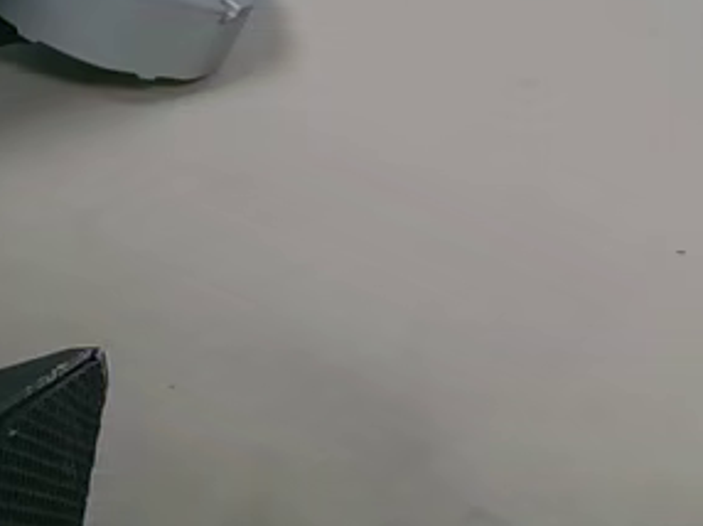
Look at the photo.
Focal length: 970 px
### Is the surface at (x=3, y=492) less than 4.4 inches from the camera?
[1] No
[2] Yes
[2]

### Is the surface at (x=202, y=30) less than 7.2 inches from the camera?
[1] Yes
[2] No
[2]

### Is the surface at (x=443, y=522) less than 5 inches from the camera?
[1] Yes
[2] No
[2]

### Is the surface at (x=473, y=446) less than 3 inches from the camera?
[1] No
[2] Yes
[1]

### Is the surface at (x=205, y=121) less than 20 inches from the camera?
[1] Yes
[2] No
[1]

### Is the surface at (x=345, y=65) less than 5 inches from the camera?
[1] No
[2] Yes
[1]

### the camera and the surface at (x=180, y=47) more than 5 inches apart?
[1] No
[2] Yes
[2]

